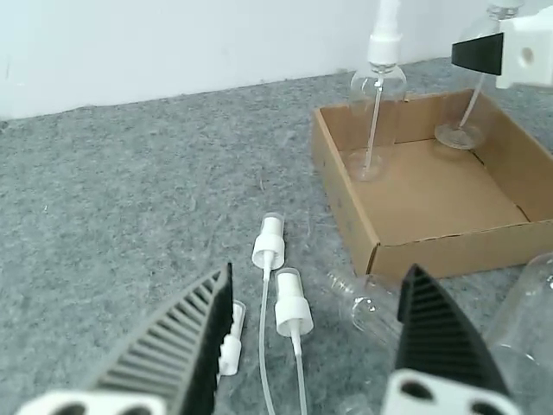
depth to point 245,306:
24.1 cm
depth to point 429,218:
28.8 cm
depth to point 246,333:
23.1 cm
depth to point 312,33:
41.6 cm
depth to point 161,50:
39.4 cm
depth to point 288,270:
24.6 cm
